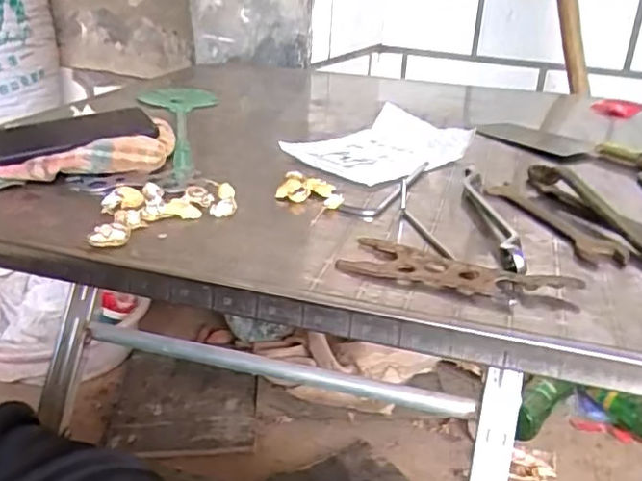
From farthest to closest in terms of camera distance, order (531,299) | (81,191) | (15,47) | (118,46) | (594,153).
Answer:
(118,46)
(15,47)
(594,153)
(81,191)
(531,299)

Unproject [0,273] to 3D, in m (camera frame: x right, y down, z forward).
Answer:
(-0.608, 0.063, 1.176)

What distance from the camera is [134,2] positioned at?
4.684 ft

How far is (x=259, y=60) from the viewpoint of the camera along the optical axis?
107.3 centimetres

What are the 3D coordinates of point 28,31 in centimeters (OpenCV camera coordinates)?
(-64.7, -46.3, 137.0)

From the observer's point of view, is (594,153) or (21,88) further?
(21,88)

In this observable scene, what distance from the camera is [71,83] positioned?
1606 millimetres

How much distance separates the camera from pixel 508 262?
424 millimetres

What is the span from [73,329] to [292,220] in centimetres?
21.7

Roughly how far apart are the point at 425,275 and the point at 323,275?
68mm

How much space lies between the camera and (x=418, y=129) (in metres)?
0.659

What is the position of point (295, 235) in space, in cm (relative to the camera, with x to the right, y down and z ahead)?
(-1.9, -0.4, 47.3)

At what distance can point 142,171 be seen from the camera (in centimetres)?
55.2

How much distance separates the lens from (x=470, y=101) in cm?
94.7

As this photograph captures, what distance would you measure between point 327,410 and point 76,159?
28.16 inches

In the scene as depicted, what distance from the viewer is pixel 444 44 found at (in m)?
1.219

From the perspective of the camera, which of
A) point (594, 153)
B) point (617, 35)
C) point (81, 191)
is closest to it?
point (81, 191)

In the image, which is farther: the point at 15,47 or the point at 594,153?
the point at 15,47

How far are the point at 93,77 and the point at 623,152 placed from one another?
1.344m

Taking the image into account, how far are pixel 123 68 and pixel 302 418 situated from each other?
3.257 ft

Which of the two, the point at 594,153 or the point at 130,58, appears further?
the point at 130,58

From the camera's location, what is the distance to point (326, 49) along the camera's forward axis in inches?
48.08

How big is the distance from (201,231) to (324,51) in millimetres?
831
